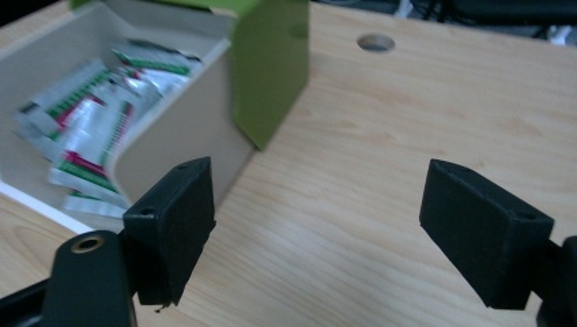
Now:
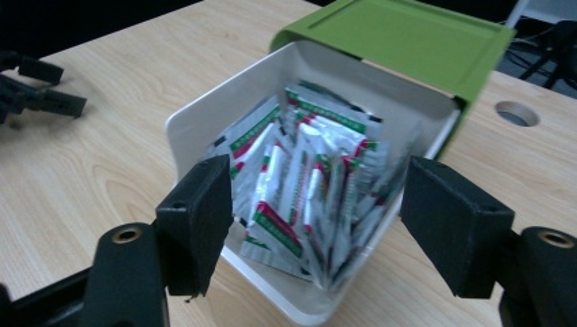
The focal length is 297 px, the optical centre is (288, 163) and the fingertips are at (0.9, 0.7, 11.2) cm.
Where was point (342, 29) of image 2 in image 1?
out of view
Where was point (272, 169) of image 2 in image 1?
[87, 122]
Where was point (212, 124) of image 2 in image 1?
[16, 92]
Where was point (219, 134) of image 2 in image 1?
[25, 100]
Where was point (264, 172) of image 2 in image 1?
[80, 128]
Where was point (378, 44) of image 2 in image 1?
out of view
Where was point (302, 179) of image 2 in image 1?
[123, 127]
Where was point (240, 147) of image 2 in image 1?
[63, 113]
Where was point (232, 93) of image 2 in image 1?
[34, 58]
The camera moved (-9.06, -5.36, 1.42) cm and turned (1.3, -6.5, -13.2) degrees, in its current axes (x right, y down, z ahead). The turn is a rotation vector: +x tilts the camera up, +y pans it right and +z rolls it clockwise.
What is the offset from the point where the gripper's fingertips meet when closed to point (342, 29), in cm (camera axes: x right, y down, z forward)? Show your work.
Match in image 1: out of view, so can't triangulate
Depth: about 22.8 cm
Right of the camera = (x - centre x) * depth / focal length = (342 - 288) * 22.8 / 297 = 4.1 cm
Down from the camera = (y - centre y) * depth / focal length = (29 - 163) * 22.8 / 297 = -10.3 cm
From the fingertips = (right, down, depth) - fingertips = (4.1, -10.3, 22.8) - (0.9, 0.7, 11.2) = (3.2, -11.0, 11.6) cm
Would the fingertips close on that exact spot? no
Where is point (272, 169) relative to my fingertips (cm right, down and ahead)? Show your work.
Match in image 1: (87, 122)
Lens distortion: small
With the camera's turn undone = (87, 122) rotated by (-1.3, 6.5, 13.2) degrees = (146, 93)
Parallax in x = 146 - 272 = -126 px
Pixels from centre = 146 - 288 = -142 px
Depth = (focal length * move right - pixels from centre * move ahead) / parallax = (297 * (-9.06) - (-142) * 1.42) / (-126) = (-2690.82 - (-201.64)) / (-126) = -2489.18 / (-126) = 19.8 cm
Right of the camera = (x - centre x) * depth / focal length = (272 - 288) * 19.8 / 297 = -1.1 cm
Down from the camera = (y - centre y) * depth / focal length = (169 - 163) * 19.8 / 297 = 0.4 cm
From the fingertips = (right, down, depth) - fingertips = (-1.1, 0.4, 19.8) - (0.9, 0.7, 11.2) = (-2.0, -0.3, 8.6) cm
Would the fingertips close on that exact spot? no
